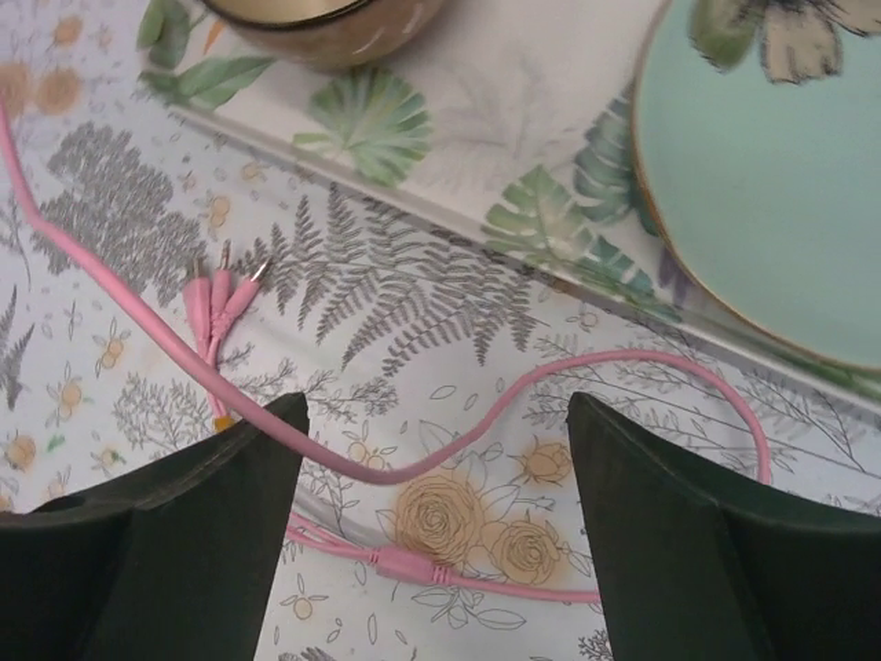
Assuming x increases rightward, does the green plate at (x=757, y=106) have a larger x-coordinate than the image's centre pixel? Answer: yes
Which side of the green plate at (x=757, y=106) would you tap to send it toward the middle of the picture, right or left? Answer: right
